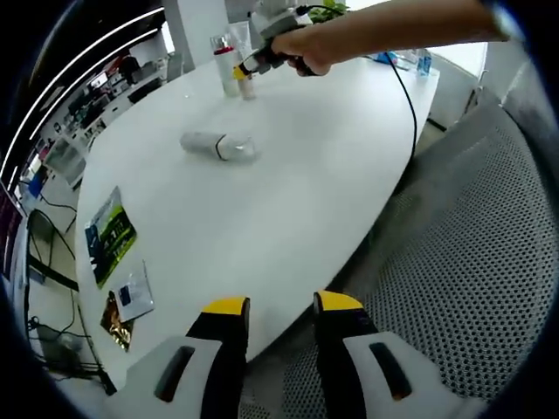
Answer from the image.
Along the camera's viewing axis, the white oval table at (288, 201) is 19 cm out.
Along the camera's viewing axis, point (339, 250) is 16 cm out.
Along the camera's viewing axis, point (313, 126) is 26 cm out.
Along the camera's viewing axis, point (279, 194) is 20 cm out.
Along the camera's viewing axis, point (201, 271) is 16 cm out.
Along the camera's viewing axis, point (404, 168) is 20 cm out.
